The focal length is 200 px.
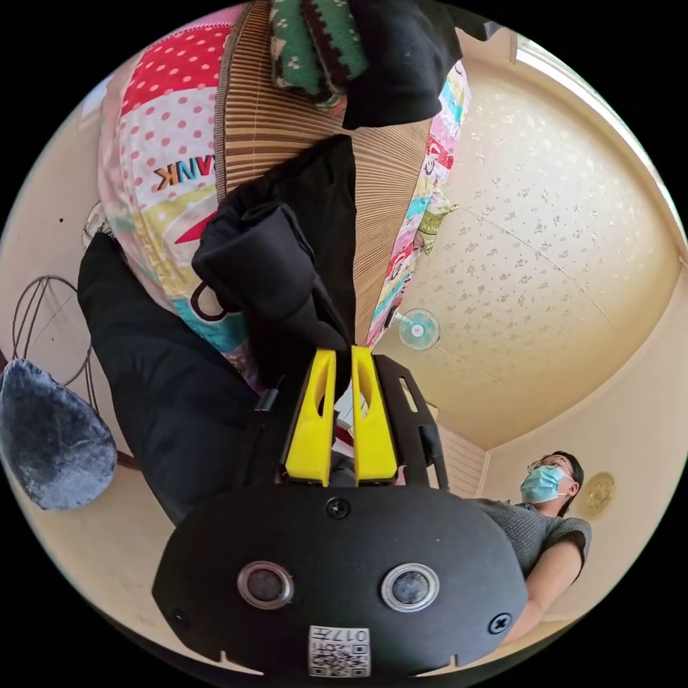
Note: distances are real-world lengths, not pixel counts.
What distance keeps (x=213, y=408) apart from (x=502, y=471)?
3.69 metres

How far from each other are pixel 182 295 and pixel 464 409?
3099mm

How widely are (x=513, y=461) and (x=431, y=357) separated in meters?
2.16

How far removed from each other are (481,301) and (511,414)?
1703mm

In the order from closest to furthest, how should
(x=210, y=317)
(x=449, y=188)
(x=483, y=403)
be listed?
(x=210, y=317), (x=449, y=188), (x=483, y=403)

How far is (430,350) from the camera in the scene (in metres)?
2.21

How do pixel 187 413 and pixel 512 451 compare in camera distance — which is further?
pixel 512 451

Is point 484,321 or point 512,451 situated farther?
point 512,451

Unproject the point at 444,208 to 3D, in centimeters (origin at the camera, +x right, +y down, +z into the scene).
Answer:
(65.3, -94.2, 105.0)

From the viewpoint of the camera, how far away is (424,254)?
154.9 centimetres

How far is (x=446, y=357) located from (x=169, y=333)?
7.796 feet

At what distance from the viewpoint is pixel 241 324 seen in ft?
0.96

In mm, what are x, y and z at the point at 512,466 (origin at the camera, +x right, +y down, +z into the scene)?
(2451, 1684, 2067)

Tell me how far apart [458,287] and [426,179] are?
1055 millimetres

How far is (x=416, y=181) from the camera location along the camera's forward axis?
0.65m

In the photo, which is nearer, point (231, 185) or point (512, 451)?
point (231, 185)

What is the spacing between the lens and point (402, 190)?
60.0 centimetres

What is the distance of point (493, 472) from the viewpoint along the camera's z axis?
7.805 ft

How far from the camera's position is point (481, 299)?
151.6 cm

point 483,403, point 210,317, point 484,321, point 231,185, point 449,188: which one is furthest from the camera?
point 483,403

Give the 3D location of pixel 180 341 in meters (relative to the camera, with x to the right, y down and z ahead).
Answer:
(-0.239, -0.014, 0.234)

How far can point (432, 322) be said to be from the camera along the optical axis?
65.53 inches

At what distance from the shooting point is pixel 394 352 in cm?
250.7
